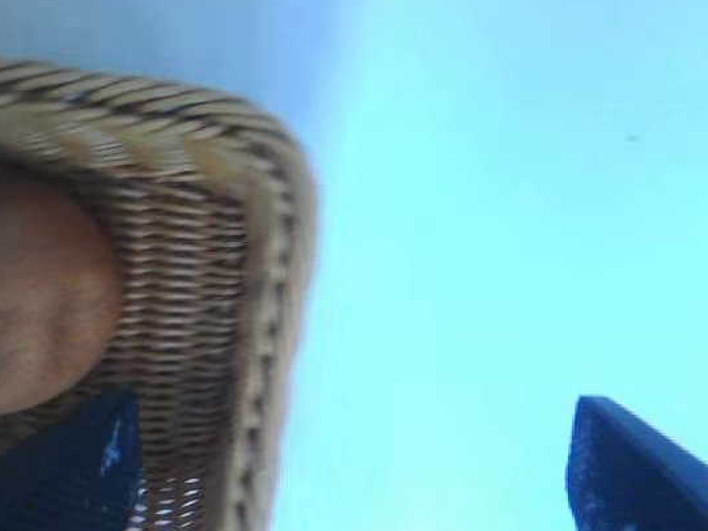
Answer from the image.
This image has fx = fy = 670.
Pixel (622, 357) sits 12 inches from the camera.
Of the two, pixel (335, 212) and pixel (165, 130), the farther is pixel (335, 212).
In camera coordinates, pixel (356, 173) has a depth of 11 inches.
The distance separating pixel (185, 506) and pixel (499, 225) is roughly 7 inches.
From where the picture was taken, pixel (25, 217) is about 10 inches away.
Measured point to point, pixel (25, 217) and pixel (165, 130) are 3 inches apart.
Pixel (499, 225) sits 11 inches from the camera.
